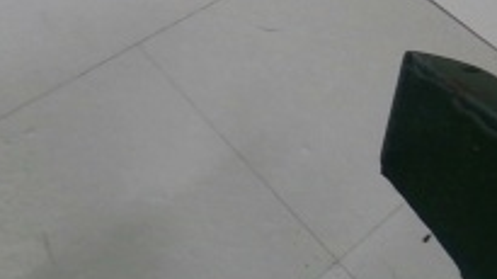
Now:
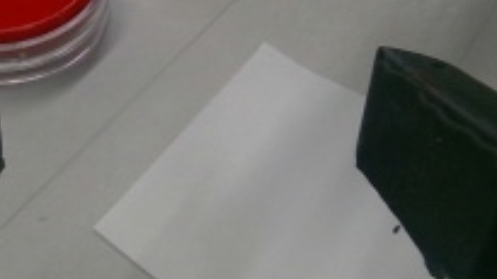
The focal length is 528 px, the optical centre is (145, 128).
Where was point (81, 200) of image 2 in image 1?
out of view
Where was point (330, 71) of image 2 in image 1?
out of view
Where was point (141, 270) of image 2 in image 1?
[426, 0]
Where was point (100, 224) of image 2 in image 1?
out of view
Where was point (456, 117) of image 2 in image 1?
on the gripper
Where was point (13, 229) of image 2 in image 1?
out of view
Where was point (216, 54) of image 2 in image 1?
out of view
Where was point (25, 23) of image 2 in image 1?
out of view
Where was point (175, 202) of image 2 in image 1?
out of view
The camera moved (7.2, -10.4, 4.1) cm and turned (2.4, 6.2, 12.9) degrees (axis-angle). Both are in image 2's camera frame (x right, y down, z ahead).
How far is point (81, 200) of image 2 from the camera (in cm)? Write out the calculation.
In image 1: out of view, so can't triangulate
Depth by eye ≈ 17.9 cm
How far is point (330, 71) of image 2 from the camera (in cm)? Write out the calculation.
In image 1: out of view, so can't triangulate
Depth by eye ≈ 21.2 cm
